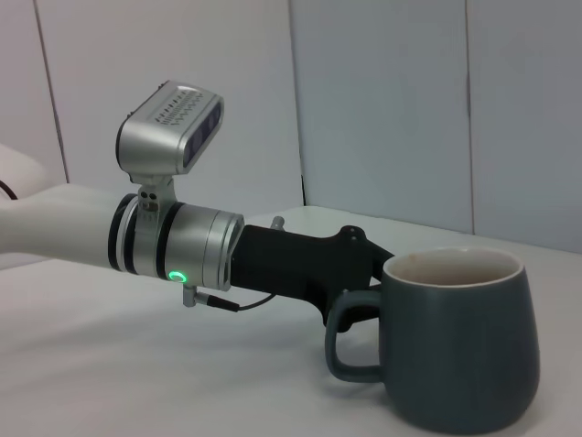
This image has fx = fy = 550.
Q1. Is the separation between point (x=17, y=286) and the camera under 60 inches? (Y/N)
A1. Y

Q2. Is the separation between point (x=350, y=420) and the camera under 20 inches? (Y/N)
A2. Y

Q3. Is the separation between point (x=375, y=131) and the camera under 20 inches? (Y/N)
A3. N

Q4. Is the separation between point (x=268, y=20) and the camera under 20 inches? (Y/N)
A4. N

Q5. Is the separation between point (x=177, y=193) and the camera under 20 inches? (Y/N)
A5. N

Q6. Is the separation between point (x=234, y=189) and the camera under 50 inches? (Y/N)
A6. Y

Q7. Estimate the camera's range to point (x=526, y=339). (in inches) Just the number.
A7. 11.6

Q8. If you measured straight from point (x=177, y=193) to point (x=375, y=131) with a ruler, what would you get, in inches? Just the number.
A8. 13.0

